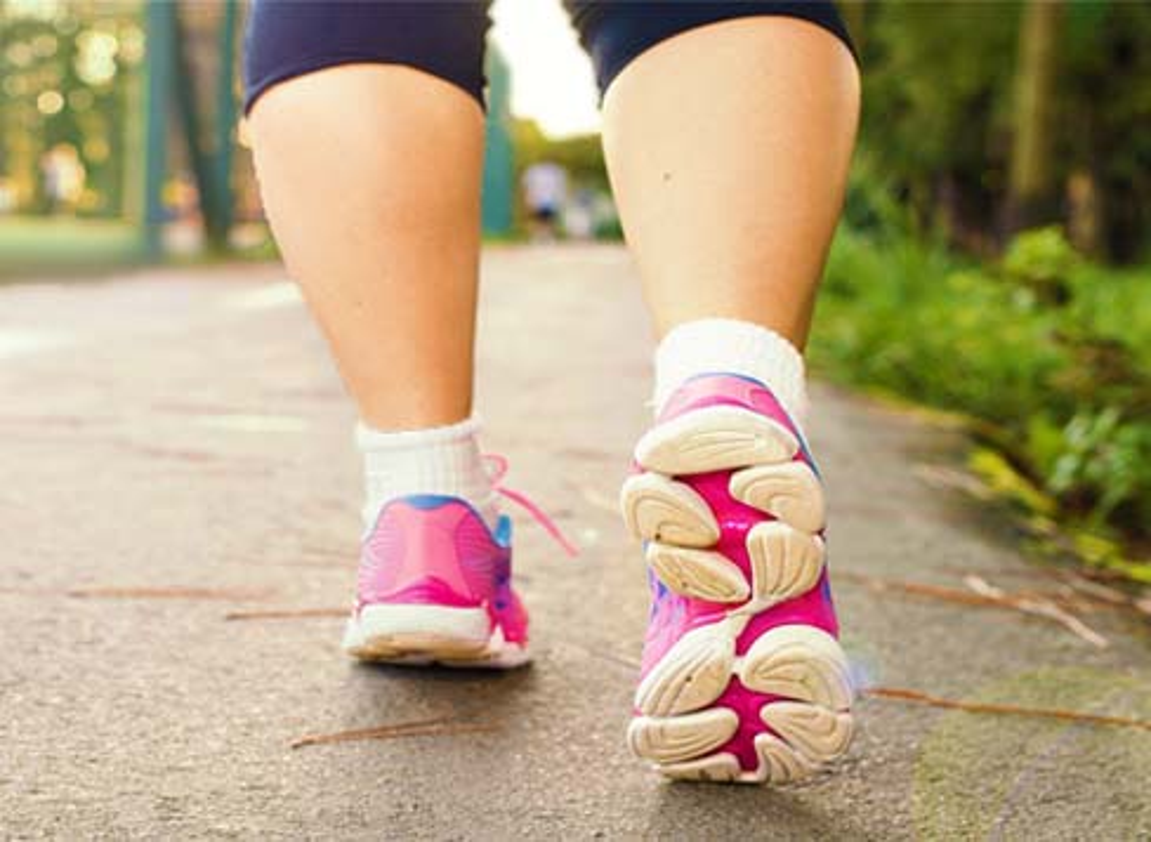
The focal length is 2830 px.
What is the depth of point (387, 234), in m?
1.460
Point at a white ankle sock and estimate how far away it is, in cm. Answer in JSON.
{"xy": [732, 359], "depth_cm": 134.0}
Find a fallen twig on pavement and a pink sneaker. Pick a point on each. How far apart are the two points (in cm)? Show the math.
Fallen twig on pavement: at (397, 732), depth ~ 140.8 cm
Pink sneaker: at (734, 593), depth ~ 129.2 cm
Offset across the image ~ 17.9 cm
Depth offset = 140.8 - 129.2 = 11.6 cm
Total distance = sqrt(offset across the image**2 + depth offset**2) = sqrt(17.9**2 + 11.6**2) = 21.3 cm
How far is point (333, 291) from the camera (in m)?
1.468
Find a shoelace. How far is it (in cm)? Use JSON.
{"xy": [527, 503], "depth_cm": 160.5}
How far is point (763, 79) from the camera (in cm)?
140.1
